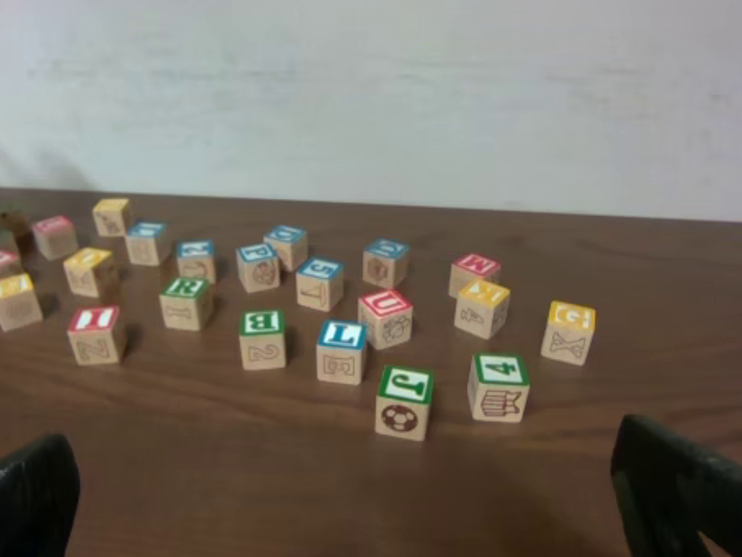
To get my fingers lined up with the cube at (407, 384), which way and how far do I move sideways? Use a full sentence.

Seen from the wrist camera, the cube at (407, 384) is offset from the fingertips by 44 mm to the right.

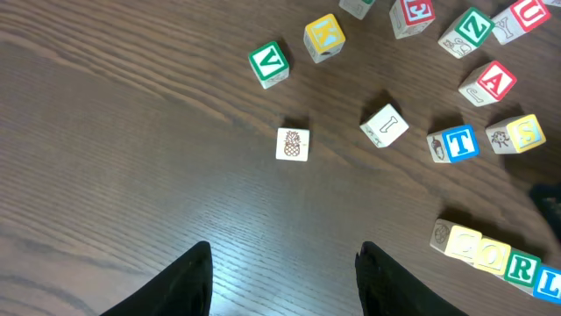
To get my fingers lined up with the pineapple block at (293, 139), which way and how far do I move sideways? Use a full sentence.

Seen from the wrist camera, the pineapple block at (293, 139) is offset from the fingertips by 10 mm to the right.

